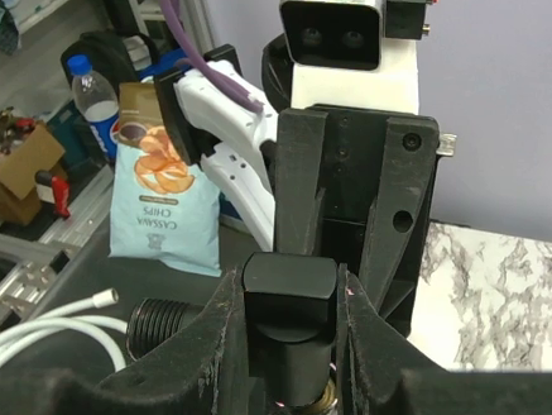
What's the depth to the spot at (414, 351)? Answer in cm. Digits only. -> 8.5
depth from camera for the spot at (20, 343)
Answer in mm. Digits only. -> 717
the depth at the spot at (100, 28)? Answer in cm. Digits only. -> 272.6
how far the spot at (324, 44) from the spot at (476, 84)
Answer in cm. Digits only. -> 46.1
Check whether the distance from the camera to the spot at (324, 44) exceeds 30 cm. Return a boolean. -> false
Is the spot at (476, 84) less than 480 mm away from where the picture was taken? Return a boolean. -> false
